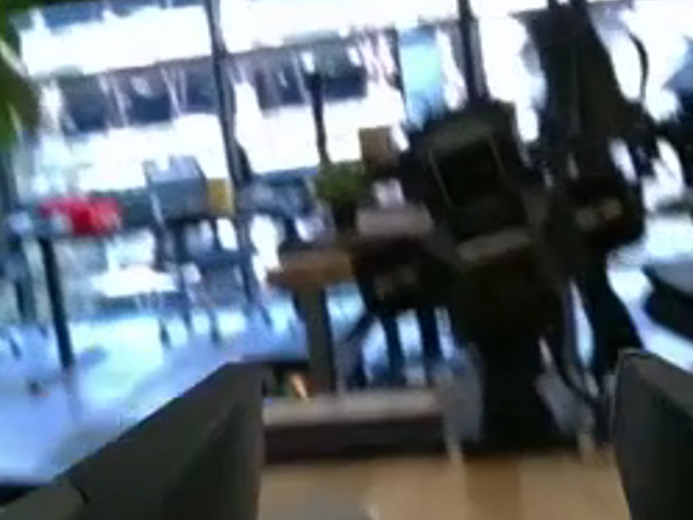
Which one is more distant from the lens: point (468, 237) or point (296, 118)?
[A] point (296, 118)
[B] point (468, 237)
[A]
What distance is there between point (279, 201) and point (296, 118)?
[A] 1.0 ft
[B] 1.6 ft
[C] 0.6 ft
[B]
Say whether point (107, 198) is located less than 20 ft from the camera that shot this.
[A] Yes
[B] No
[A]
